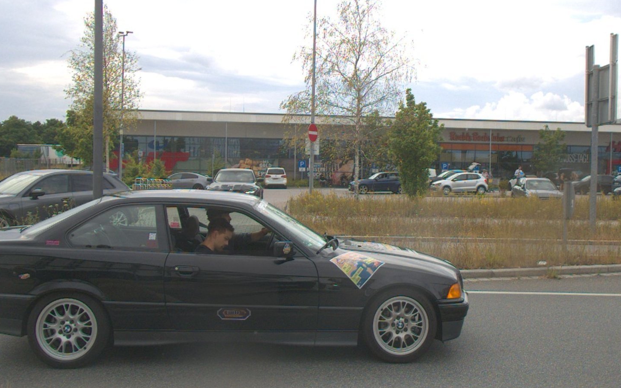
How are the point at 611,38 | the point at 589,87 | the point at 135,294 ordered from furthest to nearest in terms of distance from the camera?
the point at 589,87 → the point at 611,38 → the point at 135,294

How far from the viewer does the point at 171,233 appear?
6.28m

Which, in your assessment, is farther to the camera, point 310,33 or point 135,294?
point 310,33

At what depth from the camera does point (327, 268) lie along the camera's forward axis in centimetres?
571

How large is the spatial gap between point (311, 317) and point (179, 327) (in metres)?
1.06

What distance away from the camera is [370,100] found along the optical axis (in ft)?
75.1

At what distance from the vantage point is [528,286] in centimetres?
925

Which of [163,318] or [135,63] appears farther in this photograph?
[135,63]

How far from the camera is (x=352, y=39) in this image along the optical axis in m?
23.0

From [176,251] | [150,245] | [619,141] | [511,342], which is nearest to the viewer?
[176,251]

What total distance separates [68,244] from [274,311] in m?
2.07

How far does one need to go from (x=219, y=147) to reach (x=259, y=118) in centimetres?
634

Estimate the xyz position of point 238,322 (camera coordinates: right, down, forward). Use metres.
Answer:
(-0.57, 0.98, 5.60)

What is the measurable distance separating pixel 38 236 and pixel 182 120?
5885 cm

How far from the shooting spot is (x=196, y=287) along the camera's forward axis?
18.4 feet

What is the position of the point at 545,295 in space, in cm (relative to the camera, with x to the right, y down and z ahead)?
(297, 122, 865)

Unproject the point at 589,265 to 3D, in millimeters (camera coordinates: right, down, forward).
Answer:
(4304, 1053, 10542)

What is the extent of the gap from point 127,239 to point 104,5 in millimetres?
5462

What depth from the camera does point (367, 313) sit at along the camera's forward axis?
574cm

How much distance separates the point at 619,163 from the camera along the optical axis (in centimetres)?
7308

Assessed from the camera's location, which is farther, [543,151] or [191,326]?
[543,151]

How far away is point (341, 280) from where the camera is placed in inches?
223

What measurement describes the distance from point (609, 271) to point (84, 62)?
64.7 feet
